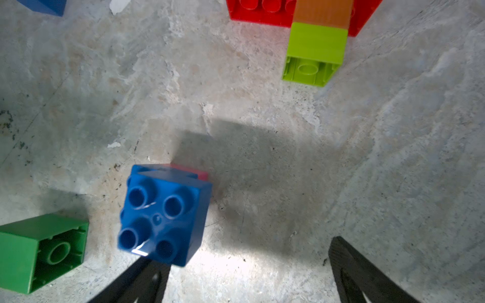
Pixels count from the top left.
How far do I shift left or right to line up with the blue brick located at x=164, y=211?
3.6 cm left
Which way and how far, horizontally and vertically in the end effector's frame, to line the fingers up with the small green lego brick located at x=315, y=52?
3.9 cm right, 9.1 cm up
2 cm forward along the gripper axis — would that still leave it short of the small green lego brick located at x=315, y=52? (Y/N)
Y
